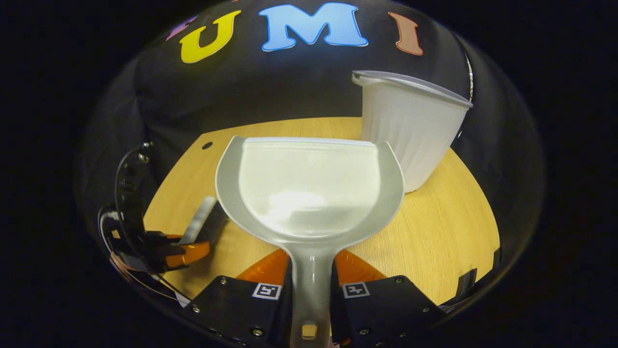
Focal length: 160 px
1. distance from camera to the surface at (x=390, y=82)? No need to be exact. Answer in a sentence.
The z-distance from the camera to the surface at (x=390, y=82) is 6 in.
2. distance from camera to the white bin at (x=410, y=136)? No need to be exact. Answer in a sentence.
The z-distance from the camera to the white bin at (x=410, y=136) is 8 in.
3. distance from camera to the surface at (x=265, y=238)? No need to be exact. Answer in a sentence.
The z-distance from the camera to the surface at (x=265, y=238) is 5 in.
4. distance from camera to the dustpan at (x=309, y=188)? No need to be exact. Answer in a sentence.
The z-distance from the camera to the dustpan at (x=309, y=188) is 7 in.
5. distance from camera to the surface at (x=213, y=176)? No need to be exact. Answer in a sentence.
The z-distance from the camera to the surface at (x=213, y=176) is 15 in.
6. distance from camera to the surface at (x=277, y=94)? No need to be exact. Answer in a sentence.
The z-distance from the camera to the surface at (x=277, y=94) is 20 in.
